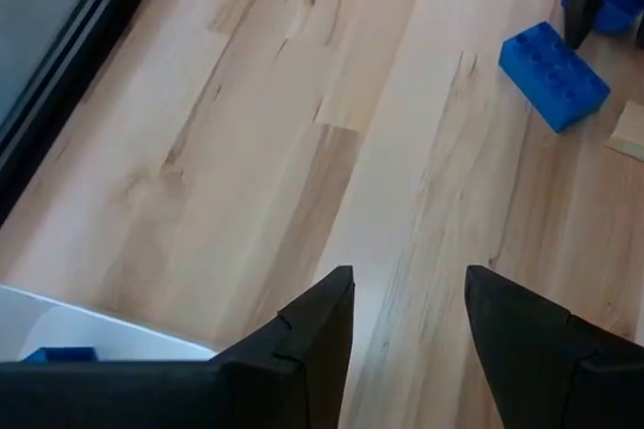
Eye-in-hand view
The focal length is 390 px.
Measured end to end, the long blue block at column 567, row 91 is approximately 6.6 centimetres.
